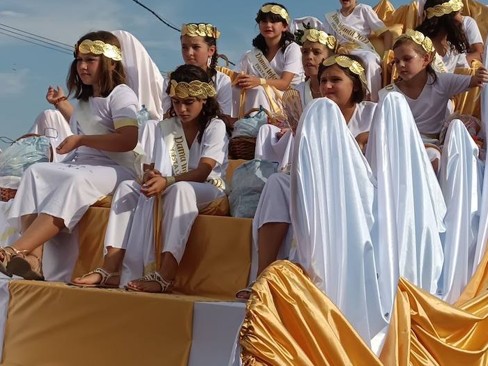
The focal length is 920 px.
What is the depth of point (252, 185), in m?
4.672
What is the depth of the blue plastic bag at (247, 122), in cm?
558.6
